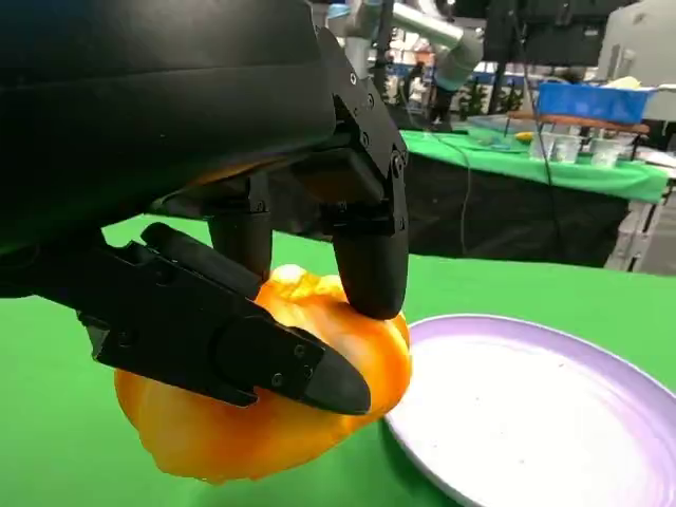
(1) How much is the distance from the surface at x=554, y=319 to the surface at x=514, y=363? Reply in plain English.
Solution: Somewhere around 11.1 centimetres.
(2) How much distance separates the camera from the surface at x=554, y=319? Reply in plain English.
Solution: Close to 40.1 centimetres.
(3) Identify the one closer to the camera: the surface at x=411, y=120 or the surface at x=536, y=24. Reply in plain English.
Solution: That's the surface at x=411, y=120.
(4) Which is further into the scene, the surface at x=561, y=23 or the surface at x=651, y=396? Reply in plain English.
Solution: Farther: the surface at x=561, y=23
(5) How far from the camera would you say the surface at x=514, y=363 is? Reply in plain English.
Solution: Depth: 31.9 centimetres.
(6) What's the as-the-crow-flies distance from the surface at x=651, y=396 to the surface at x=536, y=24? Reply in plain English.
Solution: Around 234.7 centimetres, point to point.
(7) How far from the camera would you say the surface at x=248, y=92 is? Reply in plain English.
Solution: Maybe 7.1 centimetres.
